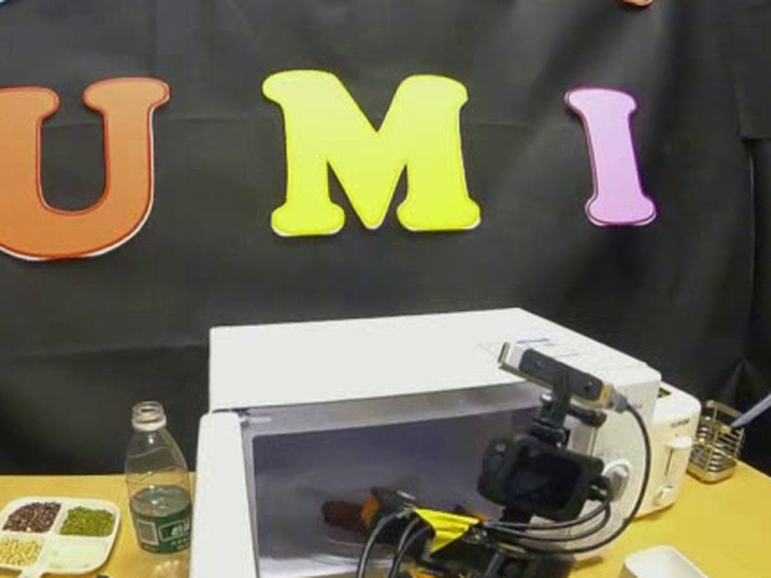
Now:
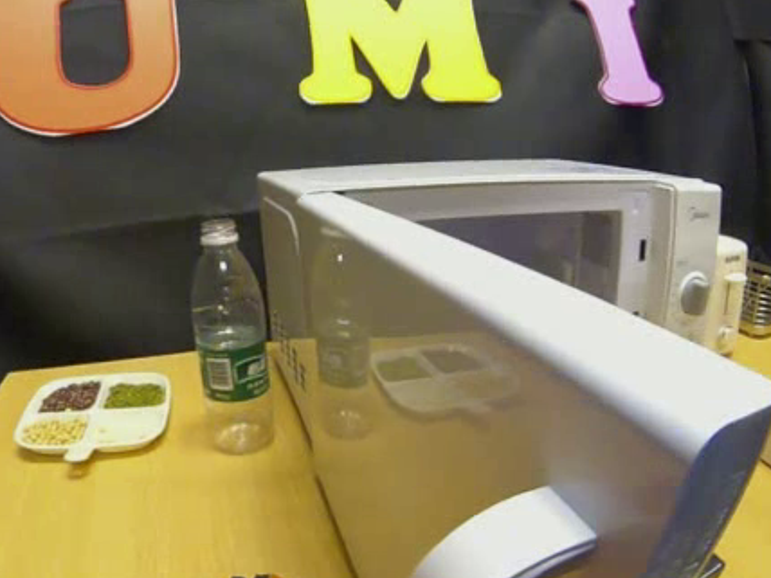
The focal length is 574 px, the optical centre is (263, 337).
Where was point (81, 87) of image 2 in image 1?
[59, 211]
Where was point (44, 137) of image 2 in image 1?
[23, 261]
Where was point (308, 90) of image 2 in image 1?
[280, 221]
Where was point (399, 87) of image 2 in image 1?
[372, 216]
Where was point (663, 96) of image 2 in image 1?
[656, 212]
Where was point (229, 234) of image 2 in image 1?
[158, 415]
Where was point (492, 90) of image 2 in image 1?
[471, 217]
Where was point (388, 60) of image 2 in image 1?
[364, 186]
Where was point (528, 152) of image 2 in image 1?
[504, 277]
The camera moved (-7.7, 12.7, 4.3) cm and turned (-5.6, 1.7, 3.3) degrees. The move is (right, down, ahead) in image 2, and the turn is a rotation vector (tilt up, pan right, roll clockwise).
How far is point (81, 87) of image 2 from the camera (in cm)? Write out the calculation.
Match in image 1: (59, 211)
Lens distortion: too large to triangulate
Depth by eye ≈ 67.9 cm
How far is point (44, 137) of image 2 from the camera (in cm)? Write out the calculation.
Match in image 1: (23, 261)
Lens distortion: too large to triangulate
Depth by eye ≈ 68.2 cm
